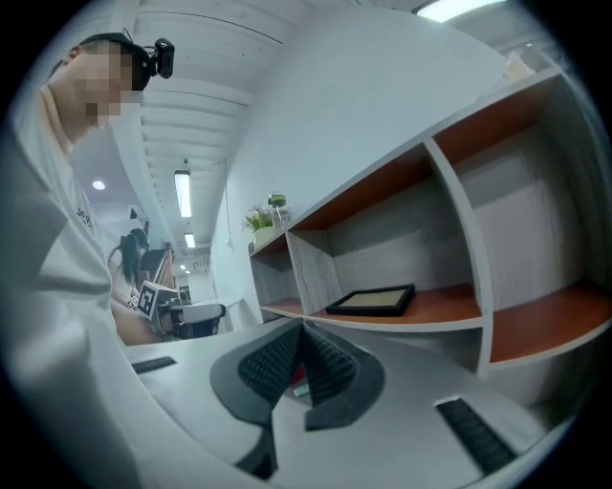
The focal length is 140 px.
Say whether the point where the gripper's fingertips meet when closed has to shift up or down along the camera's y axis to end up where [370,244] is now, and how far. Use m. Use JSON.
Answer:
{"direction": "up", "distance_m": 0.052}

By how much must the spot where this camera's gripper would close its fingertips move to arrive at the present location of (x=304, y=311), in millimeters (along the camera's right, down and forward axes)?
(2, 100, 198)

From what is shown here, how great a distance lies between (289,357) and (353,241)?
0.999 feet

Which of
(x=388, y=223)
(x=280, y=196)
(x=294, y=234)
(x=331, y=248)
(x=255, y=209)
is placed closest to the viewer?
(x=388, y=223)

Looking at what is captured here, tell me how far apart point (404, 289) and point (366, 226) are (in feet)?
0.514

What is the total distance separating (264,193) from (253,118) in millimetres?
705

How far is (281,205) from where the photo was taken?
1.579 ft

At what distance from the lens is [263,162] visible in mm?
717

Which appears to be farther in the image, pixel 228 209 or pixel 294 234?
pixel 228 209

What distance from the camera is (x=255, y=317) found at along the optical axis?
0.969 m

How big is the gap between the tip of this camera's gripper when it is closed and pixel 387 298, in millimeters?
198

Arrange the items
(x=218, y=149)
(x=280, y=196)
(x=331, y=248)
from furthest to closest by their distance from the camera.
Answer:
(x=218, y=149), (x=280, y=196), (x=331, y=248)

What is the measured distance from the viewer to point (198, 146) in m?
1.284

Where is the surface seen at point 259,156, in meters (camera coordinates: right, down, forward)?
(-0.281, -0.521, 0.758)

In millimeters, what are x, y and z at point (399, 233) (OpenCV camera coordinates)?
(185, -20, 261)

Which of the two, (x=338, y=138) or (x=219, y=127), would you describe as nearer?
(x=338, y=138)

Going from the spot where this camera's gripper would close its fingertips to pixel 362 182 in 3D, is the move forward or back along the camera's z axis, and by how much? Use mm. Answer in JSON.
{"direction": "forward", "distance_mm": 91}

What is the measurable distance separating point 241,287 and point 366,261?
3.839 ft

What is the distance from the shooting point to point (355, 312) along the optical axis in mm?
234

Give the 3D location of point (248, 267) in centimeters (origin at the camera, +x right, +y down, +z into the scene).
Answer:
(-42.2, 17.5, 98.4)

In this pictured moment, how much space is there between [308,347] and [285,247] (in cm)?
42.9

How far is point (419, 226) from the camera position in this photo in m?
0.230

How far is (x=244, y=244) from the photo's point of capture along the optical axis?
1.020 meters

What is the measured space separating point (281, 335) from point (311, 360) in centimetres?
3.4

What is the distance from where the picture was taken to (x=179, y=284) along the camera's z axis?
3.280 meters

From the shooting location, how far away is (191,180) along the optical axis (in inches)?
67.05

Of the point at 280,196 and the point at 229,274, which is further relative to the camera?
the point at 229,274
